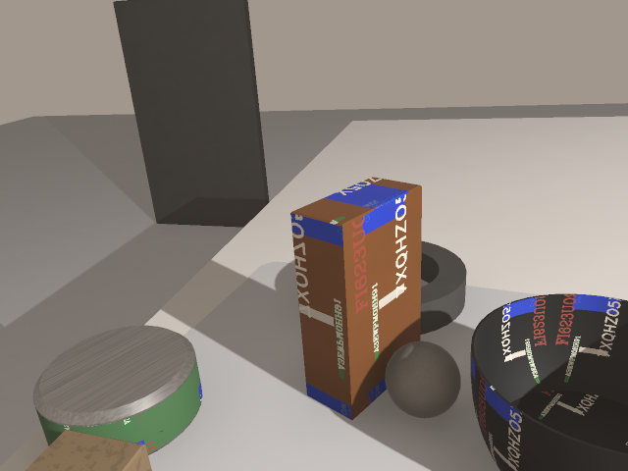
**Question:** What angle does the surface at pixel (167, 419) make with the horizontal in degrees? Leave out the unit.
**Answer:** 90

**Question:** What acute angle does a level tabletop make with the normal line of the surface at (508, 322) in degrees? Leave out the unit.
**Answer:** 2

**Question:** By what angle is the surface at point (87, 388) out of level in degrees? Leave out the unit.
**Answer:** 0

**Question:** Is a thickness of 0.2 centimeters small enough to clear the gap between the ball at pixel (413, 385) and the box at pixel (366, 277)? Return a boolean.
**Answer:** true

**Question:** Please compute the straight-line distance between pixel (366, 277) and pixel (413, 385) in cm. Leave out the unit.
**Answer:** 5.9

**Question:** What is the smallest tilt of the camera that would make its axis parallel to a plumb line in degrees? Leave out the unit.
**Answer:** 67

